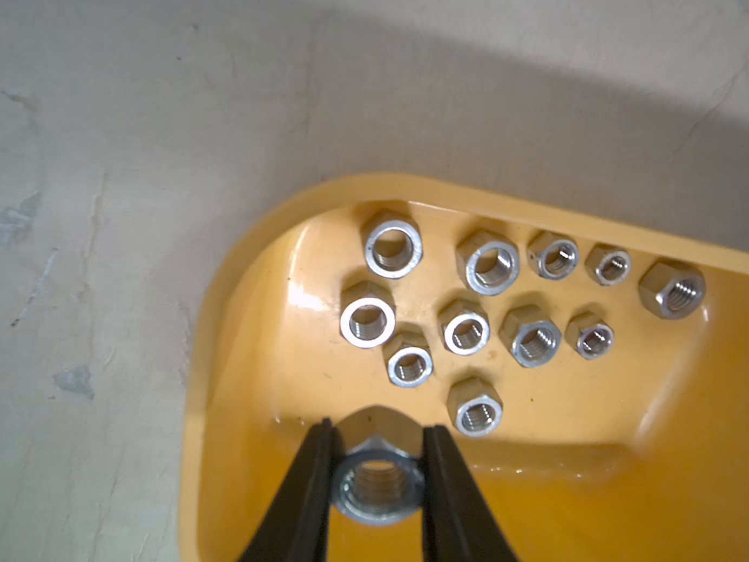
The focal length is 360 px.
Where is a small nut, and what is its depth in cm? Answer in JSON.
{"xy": [475, 405], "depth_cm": 17.2}
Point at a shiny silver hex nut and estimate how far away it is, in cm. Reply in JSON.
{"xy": [486, 254], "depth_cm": 16.0}
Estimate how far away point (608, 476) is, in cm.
21.3
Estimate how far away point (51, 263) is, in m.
0.14
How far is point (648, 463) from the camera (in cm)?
20.8
